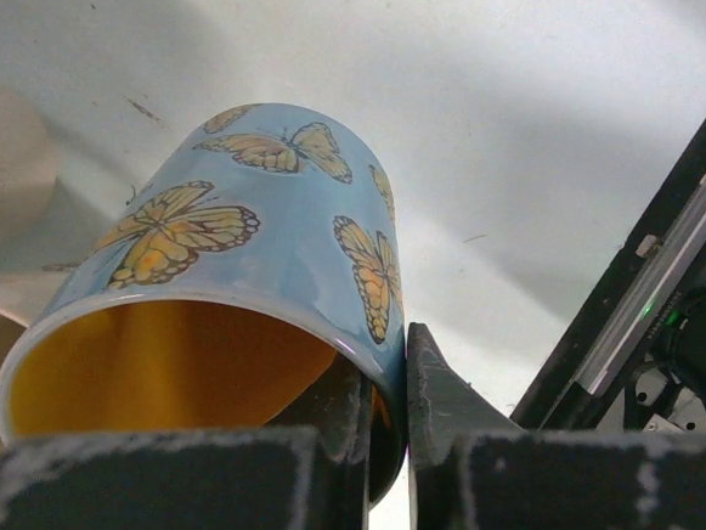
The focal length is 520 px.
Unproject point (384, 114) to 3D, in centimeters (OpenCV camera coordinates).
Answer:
(1.8, -8.2, 28.5)

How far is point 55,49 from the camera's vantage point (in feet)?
0.918

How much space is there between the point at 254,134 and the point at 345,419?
0.089m

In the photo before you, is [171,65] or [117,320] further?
[171,65]

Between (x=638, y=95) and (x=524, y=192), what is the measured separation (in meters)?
0.086

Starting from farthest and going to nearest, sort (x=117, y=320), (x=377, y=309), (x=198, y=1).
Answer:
(x=198, y=1) → (x=117, y=320) → (x=377, y=309)

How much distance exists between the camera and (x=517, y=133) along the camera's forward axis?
286mm

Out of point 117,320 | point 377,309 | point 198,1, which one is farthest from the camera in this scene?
point 198,1

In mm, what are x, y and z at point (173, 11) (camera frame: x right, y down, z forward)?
(-91, -130, 277)

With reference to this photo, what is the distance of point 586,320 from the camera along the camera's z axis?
1.047 ft

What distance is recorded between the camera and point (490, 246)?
29.6 centimetres

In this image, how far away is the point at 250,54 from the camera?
280 mm

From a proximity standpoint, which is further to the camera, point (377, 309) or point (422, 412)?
point (377, 309)

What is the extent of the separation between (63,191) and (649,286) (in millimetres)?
340

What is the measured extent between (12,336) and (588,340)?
0.311 m

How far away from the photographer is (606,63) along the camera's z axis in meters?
0.281

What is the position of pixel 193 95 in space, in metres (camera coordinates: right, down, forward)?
(-0.082, -0.089, 0.283)

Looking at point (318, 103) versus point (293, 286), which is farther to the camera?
point (318, 103)

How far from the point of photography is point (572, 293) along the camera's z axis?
301 mm

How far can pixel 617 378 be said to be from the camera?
30.6 centimetres

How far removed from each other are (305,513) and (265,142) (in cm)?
11.7

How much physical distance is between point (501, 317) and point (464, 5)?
0.575 ft

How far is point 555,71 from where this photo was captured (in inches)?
11.07
